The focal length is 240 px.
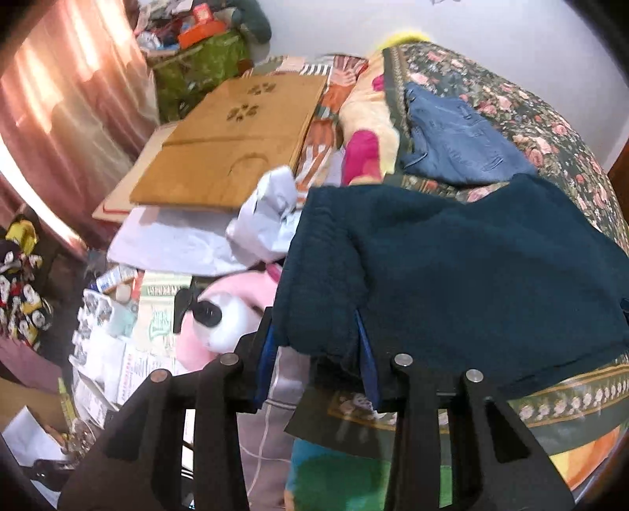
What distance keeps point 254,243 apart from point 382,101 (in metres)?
0.413

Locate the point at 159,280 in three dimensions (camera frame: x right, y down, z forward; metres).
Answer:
(-0.288, 0.049, 0.378)

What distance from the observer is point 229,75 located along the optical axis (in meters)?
0.990

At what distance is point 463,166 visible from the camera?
0.310 meters

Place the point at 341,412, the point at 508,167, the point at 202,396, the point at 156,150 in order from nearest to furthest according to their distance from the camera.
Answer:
the point at 202,396
the point at 341,412
the point at 508,167
the point at 156,150

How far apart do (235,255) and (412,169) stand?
30.3 cm

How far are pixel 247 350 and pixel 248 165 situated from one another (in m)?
0.357

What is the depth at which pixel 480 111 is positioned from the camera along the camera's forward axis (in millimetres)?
429

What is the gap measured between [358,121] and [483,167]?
0.225 m

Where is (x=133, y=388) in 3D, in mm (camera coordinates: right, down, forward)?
(-322, 239, 284)

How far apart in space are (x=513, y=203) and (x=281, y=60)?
93.9 centimetres

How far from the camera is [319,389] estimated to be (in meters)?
0.171

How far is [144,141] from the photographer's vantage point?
1.007 metres

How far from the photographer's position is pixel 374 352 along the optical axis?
8.0 cm

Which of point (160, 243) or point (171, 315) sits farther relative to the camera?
point (160, 243)

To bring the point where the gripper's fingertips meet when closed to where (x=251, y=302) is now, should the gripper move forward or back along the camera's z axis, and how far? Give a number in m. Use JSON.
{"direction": "forward", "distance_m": 0.183}

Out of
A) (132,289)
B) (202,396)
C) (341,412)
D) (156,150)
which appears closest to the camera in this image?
(202,396)

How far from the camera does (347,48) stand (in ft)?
3.459

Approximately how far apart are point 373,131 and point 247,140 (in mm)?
234

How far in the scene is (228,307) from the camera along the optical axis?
0.239 m

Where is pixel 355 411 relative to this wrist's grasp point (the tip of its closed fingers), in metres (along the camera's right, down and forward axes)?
(0.031, 0.088, 0.027)

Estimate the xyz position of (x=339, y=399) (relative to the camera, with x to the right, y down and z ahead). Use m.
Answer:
(0.019, 0.115, 0.165)

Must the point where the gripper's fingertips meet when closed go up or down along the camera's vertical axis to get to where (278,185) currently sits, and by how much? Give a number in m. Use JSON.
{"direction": "up", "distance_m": 0.130}

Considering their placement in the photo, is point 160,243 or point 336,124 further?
point 336,124

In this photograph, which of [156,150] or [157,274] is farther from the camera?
[156,150]

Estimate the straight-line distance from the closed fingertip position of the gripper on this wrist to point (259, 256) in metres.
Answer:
0.208

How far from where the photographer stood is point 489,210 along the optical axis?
195 mm
